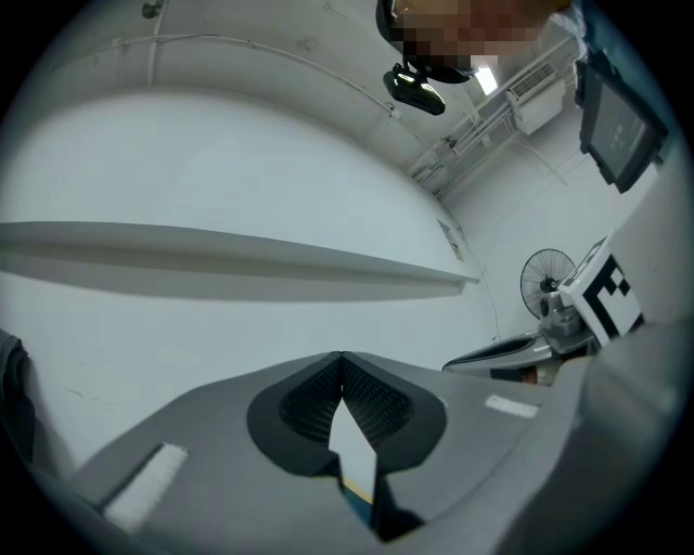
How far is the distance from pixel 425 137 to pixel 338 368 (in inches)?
106.68

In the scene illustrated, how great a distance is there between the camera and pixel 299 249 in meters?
0.582

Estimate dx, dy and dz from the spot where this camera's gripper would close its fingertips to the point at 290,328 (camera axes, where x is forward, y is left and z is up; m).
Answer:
(0.457, 0.212, -0.145)

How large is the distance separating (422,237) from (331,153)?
0.950 metres

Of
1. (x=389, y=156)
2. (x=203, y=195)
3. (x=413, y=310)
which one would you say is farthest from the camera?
(x=389, y=156)

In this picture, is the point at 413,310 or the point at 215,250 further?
the point at 413,310

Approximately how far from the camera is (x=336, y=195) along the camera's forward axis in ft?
2.633

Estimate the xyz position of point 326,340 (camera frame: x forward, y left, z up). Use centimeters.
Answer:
(62.4, 7.5, -26.4)

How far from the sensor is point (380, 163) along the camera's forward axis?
158.3cm

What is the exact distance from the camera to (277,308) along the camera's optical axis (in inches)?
22.58

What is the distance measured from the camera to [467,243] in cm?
219.3

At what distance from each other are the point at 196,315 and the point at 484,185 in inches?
137.07

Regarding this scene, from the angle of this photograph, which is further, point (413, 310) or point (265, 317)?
point (413, 310)

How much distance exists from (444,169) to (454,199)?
0.598 m

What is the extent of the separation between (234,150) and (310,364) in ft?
3.031

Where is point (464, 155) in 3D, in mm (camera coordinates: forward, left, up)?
(1977, -1964, 1981)

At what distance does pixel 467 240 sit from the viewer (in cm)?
219.9

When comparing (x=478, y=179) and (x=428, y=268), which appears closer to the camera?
(x=428, y=268)

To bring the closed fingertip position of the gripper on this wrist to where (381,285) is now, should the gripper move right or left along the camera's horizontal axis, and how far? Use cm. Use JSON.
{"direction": "right", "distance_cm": 20.1}

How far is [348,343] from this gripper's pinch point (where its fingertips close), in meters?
0.612

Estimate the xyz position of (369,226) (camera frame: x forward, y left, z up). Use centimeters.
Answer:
(83.7, -12.4, 26.0)

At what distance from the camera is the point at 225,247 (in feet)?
1.547

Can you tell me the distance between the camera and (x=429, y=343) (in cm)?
98.5

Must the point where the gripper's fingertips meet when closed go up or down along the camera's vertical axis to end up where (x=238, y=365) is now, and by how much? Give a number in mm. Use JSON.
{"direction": "down", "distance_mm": 232}

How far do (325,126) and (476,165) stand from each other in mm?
2506

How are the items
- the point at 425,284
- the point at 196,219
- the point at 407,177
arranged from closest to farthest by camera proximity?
the point at 196,219 < the point at 425,284 < the point at 407,177

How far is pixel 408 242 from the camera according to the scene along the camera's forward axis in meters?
1.018
